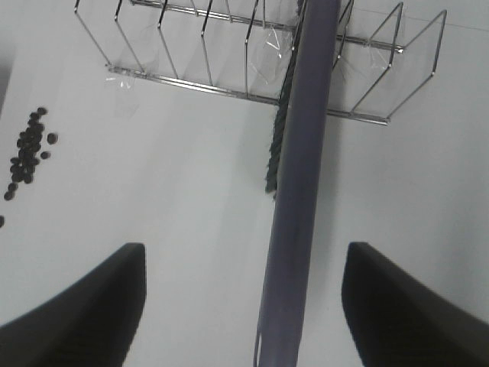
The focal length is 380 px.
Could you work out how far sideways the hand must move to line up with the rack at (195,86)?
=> 4.6 cm left
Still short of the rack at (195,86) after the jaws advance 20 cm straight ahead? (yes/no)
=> yes
